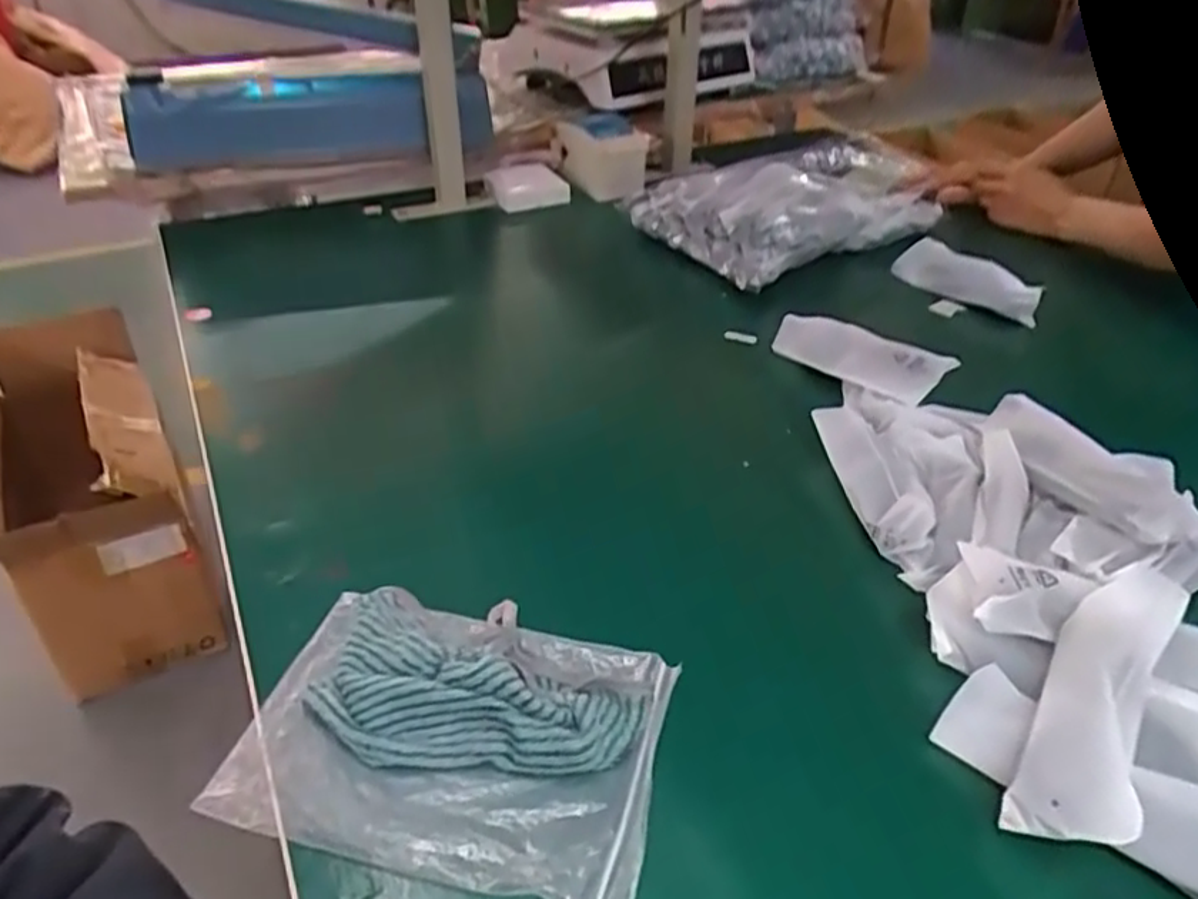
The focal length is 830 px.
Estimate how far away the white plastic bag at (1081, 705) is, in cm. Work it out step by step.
Edges: (1131, 566), (1075, 840)
Physical size ≈ 13.6 cm
Size in the image = √((1131 − 1075)² + (840 − 566)²) = 280 px
Distance = focal length × physical size / size in the image = 830 × 13.6 / 280 = 40.3 cm
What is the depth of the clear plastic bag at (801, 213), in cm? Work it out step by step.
Edges: (644, 232), (917, 163)
Physical size ≈ 32.2 cm
Size in the image = √((917 − 644)² + (232 − 163)²) = 282 px
Distance = focal length × physical size / size in the image = 830 × 32.2 / 282 = 94.8 cm
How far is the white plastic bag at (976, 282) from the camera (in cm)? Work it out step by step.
Edges: (900, 255), (1037, 307)
Physical size ≈ 14.8 cm
Size in the image = √((1037 − 900)² + (307 − 255)²) = 147 px
Distance = focal length × physical size / size in the image = 830 × 14.8 / 147 = 83.6 cm
